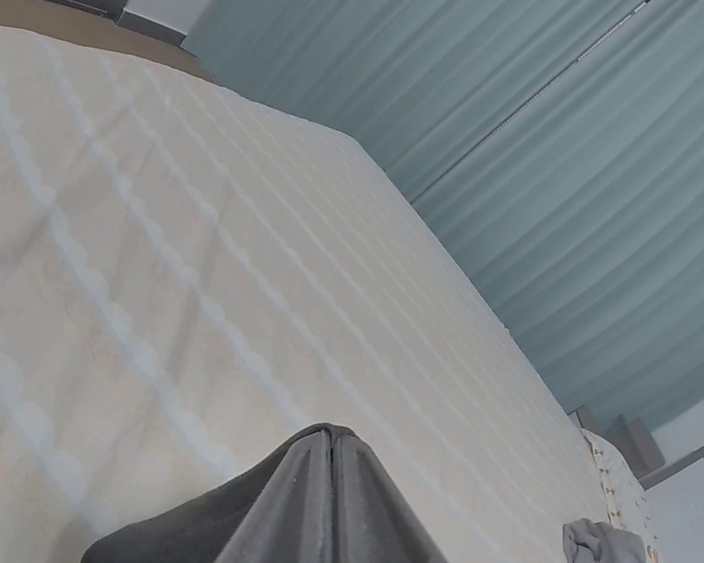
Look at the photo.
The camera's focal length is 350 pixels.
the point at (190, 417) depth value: 20 cm
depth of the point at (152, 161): 31 cm
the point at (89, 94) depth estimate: 28 cm
